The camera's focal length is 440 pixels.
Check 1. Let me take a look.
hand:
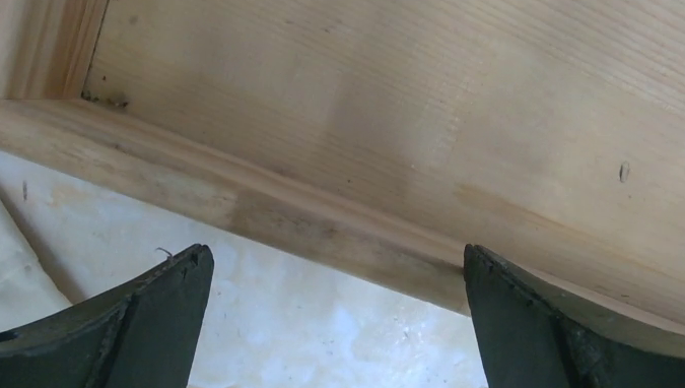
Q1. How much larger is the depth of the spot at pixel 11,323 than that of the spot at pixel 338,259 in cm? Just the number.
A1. 3.9

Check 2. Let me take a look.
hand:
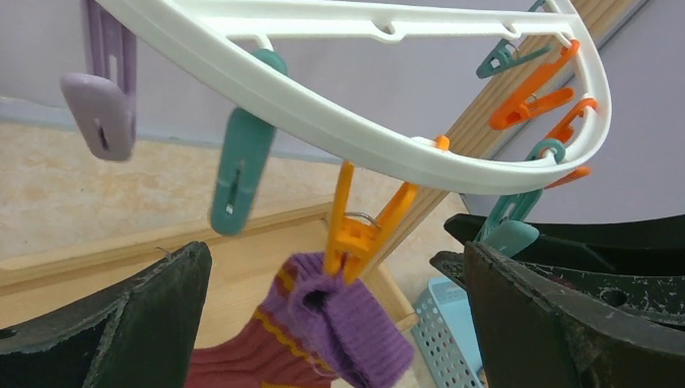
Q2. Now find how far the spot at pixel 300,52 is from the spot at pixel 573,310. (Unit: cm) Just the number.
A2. 64.3

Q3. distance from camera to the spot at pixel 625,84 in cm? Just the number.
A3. 75.9

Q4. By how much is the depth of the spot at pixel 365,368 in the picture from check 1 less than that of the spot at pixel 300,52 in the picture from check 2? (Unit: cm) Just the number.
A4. 46.0

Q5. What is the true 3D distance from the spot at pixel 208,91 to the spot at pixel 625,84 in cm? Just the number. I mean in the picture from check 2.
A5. 70.3

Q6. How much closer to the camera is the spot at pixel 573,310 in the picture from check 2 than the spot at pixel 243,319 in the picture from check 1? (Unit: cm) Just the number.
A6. 11.8

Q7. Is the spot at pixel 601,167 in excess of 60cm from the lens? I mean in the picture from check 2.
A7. yes

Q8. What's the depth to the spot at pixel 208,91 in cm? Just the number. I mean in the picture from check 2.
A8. 67.6

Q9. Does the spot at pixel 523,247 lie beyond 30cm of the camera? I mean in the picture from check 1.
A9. no

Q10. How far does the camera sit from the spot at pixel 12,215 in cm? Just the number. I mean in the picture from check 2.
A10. 50.3

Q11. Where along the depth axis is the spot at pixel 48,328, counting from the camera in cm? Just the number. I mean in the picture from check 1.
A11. 7.7

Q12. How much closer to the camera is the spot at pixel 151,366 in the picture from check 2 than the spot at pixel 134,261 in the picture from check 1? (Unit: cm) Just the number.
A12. 9.5

